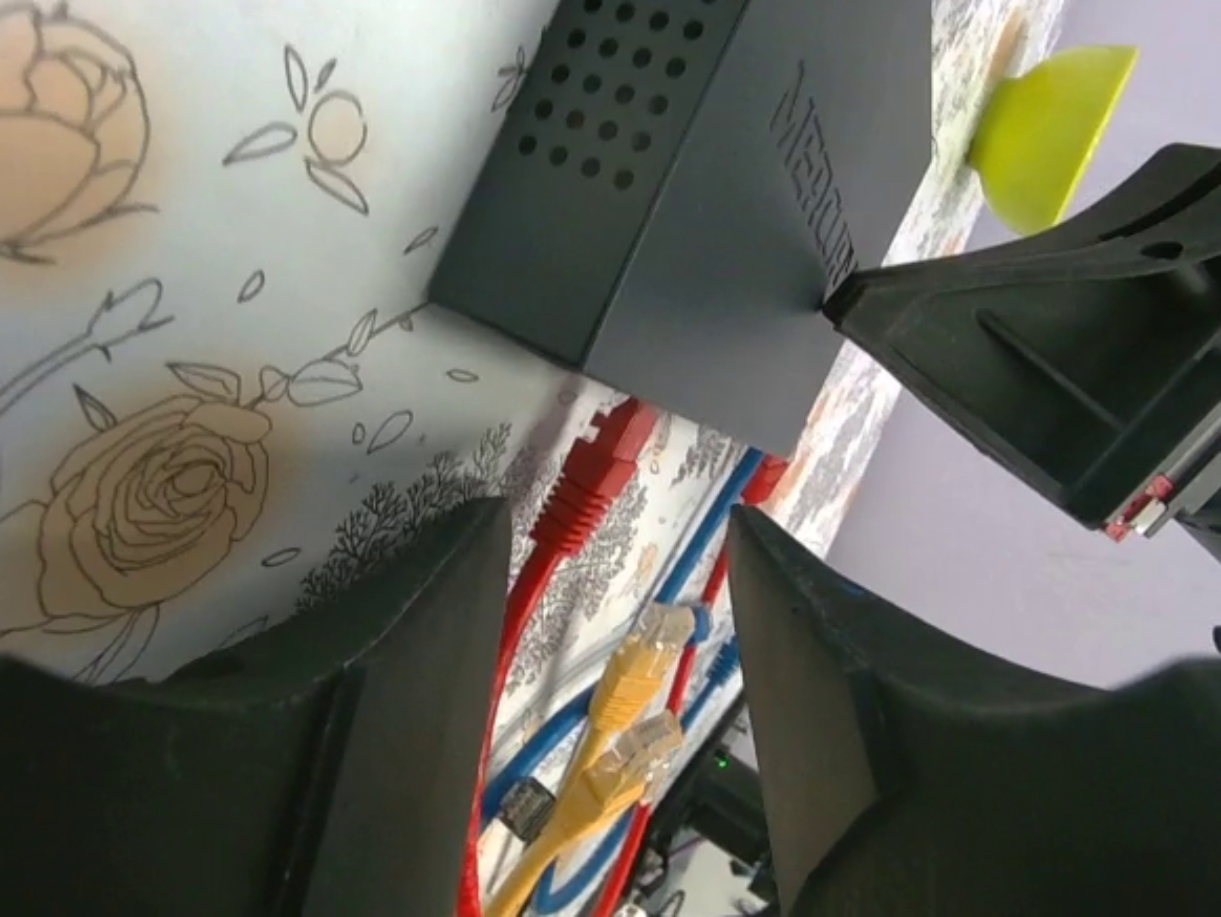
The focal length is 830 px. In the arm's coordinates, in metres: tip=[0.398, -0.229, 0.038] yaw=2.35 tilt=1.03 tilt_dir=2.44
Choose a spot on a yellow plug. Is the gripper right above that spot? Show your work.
Yellow plug: at (617, 781)
Going straight down, the gripper lands at: (571, 499)
Error right in the picture ≈ -0.024 m (as if seen from straight overhead; perspective puts the point's pixel right of the landing spot)
Error up in the picture ≈ -0.045 m
Picture right, in the arm's axes = (cos(yaw), sin(yaw)) = (cos(2.35), sin(2.35)) = (-0.703, 0.711)
Picture up, in the arm's axes = (-sin(yaw), cos(yaw)) = (-0.711, -0.703)
Move = error right * picture right + error up * picture up = -0.024 * (-0.703, 0.711) + (-0.045) * (-0.711, -0.703) = (0.049, 0.015) m
Goal = tip + move = (0.398, -0.229) + (0.049, 0.015) = (0.447, -0.214) m
Length of the move = sqrt(0.049^2 + 0.015^2) = 0.051 m
Lined up (within 0.02 m)? 0.051 >= 0.02, so no
